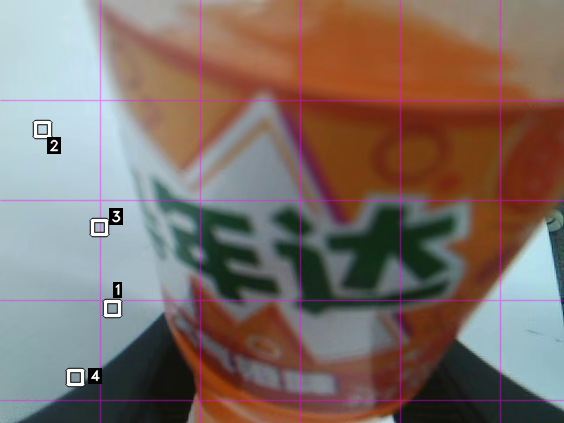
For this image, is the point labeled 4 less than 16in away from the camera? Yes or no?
Yes.
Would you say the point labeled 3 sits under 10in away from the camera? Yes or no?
Yes.
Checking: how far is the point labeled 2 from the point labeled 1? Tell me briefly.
Around 4.9in.
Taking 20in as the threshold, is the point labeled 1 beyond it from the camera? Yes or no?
No.
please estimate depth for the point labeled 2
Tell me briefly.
Roughly 9.8in from the viewpoint.
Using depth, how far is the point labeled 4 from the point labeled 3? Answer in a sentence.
They're about 2.8in apart.
